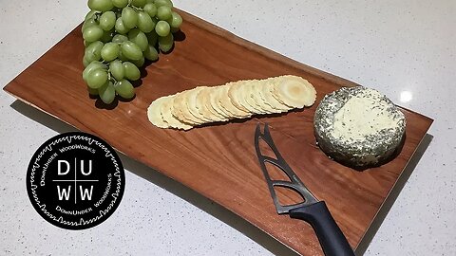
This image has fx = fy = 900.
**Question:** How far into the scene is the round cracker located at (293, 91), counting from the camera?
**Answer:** approx. 43.8 inches

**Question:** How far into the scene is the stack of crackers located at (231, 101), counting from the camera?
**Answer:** approx. 43.5 inches

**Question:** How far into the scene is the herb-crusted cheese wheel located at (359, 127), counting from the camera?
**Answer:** approx. 41.3 inches

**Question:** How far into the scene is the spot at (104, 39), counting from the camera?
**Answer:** approx. 44.8 inches

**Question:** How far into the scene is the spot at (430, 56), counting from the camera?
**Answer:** approx. 48.1 inches

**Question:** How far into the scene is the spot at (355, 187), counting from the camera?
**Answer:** approx. 41.1 inches

